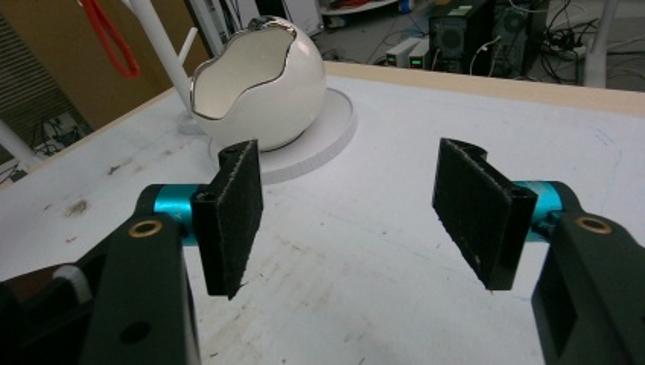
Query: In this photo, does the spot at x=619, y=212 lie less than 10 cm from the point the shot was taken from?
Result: No
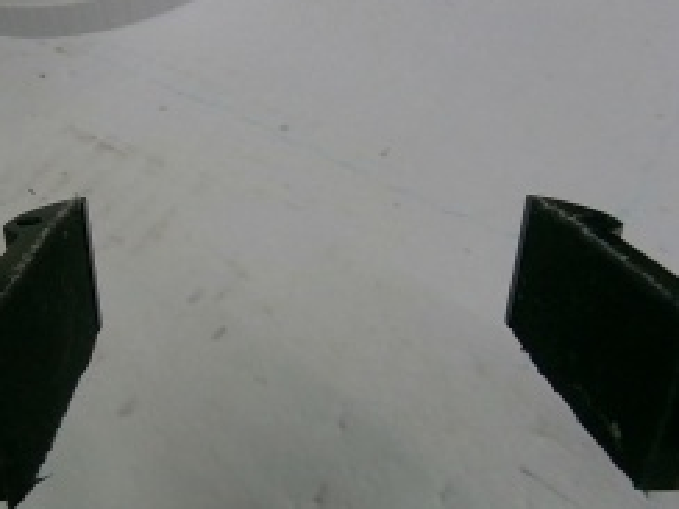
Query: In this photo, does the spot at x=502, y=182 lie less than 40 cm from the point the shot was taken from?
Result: Yes
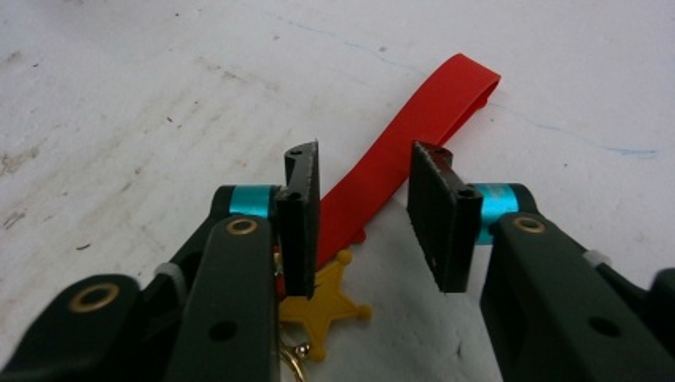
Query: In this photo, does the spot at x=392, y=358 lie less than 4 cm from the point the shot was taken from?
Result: No
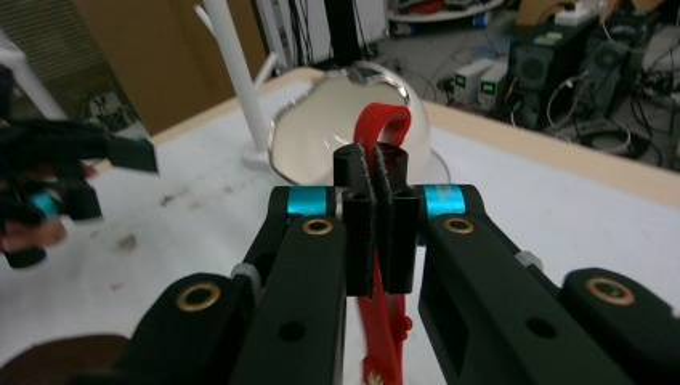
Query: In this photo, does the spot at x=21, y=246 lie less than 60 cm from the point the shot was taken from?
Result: Yes
